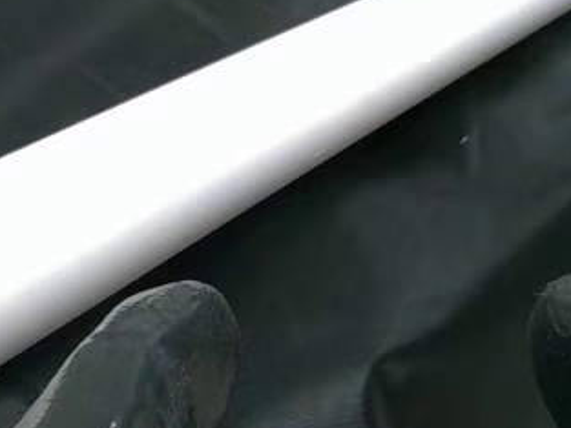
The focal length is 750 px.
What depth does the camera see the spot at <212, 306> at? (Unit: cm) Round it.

Approximately 9 cm

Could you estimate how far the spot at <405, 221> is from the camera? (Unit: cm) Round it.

Approximately 15 cm

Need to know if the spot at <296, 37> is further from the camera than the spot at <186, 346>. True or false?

True

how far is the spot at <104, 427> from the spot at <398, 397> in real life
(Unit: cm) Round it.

Approximately 7 cm

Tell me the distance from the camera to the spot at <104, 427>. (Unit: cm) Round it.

Approximately 6 cm

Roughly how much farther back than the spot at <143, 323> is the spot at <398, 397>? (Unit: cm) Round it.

Approximately 4 cm

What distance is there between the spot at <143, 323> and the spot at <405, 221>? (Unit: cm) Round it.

Approximately 9 cm

